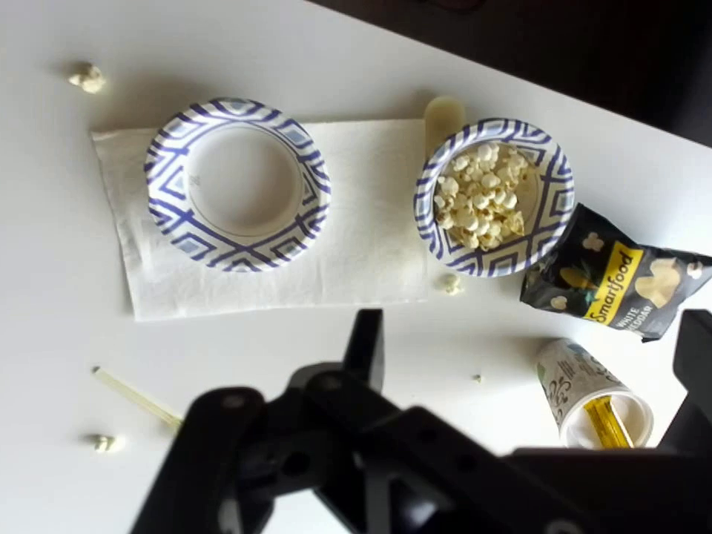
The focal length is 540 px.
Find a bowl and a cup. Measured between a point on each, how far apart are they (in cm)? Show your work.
Bowl: at (235, 167), depth: about 48.0 cm
Cup: at (575, 377), depth: about 53.1 cm
Offset in the image plane: about 36.9 cm
Depth offset = 53.1 - 48.0 = 5.1 cm
Distance = sqrt(offset in the image plane^2 + depth offset^2) = sqrt(36.9^2 + 5.1^2) = 37.3 cm
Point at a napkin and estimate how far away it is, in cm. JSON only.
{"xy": [360, 268], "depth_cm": 53.1}
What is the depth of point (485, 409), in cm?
62.8
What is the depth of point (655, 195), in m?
0.555
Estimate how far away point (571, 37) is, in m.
1.241
